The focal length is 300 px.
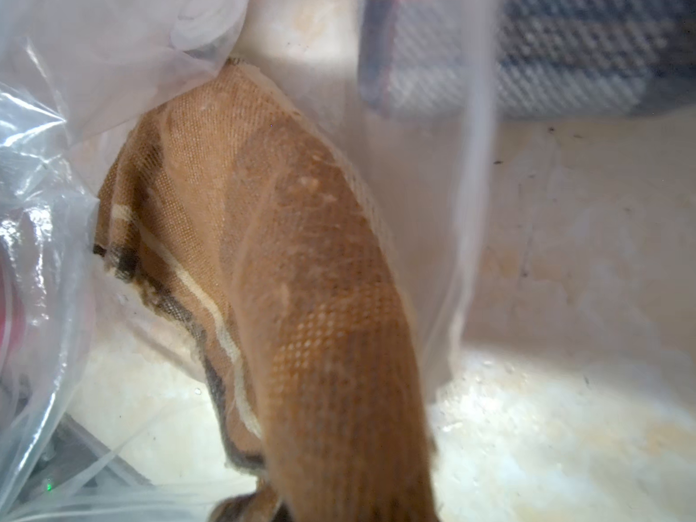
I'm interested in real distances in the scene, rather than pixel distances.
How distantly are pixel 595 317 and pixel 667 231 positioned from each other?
0.039m

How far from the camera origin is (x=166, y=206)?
172 mm

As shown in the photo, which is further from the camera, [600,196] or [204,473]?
[204,473]

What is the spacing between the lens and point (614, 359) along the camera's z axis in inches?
4.83

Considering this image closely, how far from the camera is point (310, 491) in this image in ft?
0.211

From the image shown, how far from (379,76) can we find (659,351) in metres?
0.147

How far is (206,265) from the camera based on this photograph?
0.171 m

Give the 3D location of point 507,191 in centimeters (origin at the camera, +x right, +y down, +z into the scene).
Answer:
(7.3, -3.0, 13.7)

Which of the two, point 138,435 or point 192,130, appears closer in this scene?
point 192,130

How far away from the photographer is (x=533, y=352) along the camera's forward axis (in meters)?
0.135

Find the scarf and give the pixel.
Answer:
(289, 271)

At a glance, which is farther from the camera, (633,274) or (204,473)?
(204,473)

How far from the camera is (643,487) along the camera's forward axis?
0.120 meters

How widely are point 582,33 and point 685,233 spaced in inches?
3.21

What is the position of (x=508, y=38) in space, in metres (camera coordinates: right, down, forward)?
(0.052, -0.067, 0.095)

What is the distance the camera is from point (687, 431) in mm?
114

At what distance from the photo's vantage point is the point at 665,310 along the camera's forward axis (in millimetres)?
115

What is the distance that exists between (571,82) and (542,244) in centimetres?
6.1
